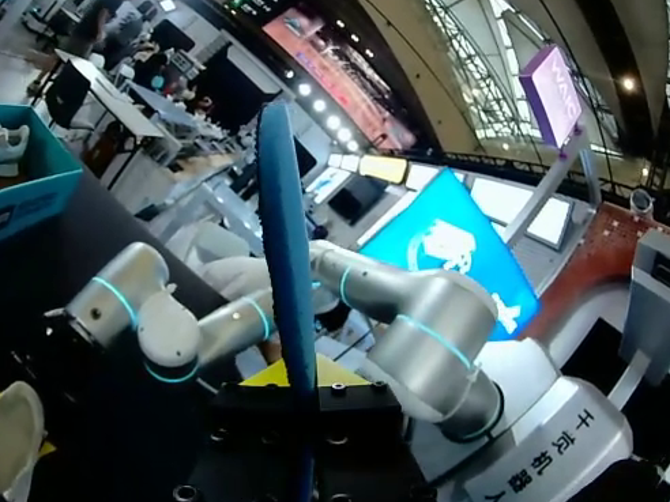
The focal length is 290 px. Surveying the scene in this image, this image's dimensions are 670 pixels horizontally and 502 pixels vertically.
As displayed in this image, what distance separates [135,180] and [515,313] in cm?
287.0

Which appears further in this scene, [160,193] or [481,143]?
[481,143]

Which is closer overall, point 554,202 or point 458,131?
point 554,202

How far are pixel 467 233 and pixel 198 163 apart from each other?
328.2 cm

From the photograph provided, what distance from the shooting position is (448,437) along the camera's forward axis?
16.70 inches

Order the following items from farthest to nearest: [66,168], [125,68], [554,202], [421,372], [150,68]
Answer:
[150,68] → [125,68] → [554,202] → [66,168] → [421,372]

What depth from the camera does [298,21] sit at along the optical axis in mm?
5165

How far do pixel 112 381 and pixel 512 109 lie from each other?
593.8 cm

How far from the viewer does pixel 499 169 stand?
376.9cm

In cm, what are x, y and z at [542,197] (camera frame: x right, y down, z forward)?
(146.6, -35.5, 161.1)

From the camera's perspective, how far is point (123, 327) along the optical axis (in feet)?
1.047

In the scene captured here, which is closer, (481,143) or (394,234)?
(394,234)

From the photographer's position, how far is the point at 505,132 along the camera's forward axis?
449.7 cm

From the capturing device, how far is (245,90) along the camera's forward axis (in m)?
5.717

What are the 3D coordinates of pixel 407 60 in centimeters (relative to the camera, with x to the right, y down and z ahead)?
(156.1, -380.1, 476.1)

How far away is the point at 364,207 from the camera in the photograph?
5.798 meters

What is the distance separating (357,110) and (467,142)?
2.620 m

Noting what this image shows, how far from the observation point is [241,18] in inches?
191.67

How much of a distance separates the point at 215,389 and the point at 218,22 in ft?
24.552

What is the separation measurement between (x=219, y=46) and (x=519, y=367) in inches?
292.53

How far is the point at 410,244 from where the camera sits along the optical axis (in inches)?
53.53

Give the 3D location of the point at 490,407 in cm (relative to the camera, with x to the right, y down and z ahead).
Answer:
(26.5, 25.9, 37.7)

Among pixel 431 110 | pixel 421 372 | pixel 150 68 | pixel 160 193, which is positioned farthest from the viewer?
pixel 431 110
